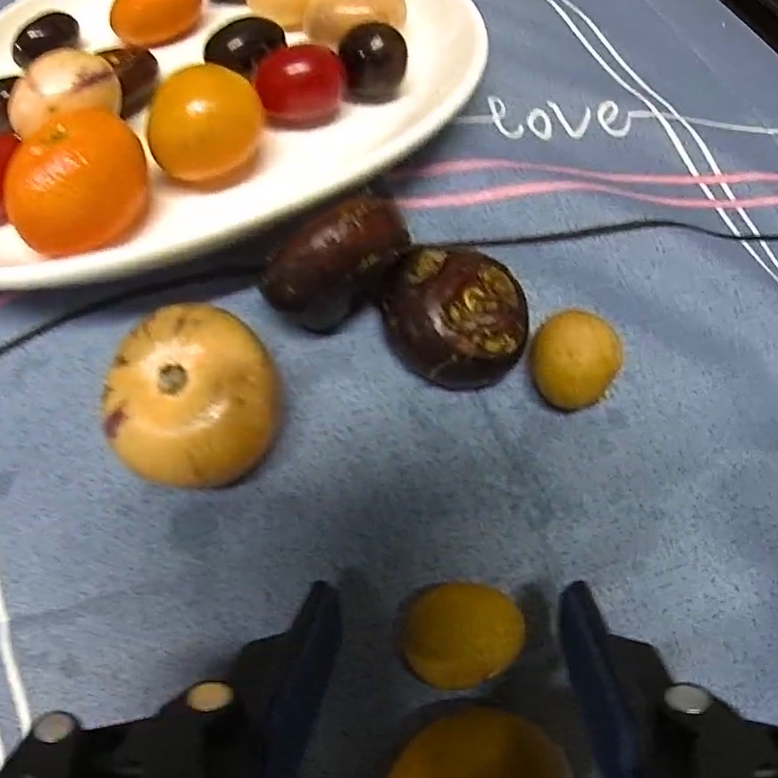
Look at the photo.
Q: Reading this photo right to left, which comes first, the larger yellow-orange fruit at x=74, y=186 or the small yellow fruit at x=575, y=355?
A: The small yellow fruit
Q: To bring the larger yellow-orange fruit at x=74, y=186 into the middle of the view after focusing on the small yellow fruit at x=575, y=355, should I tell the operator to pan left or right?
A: Left
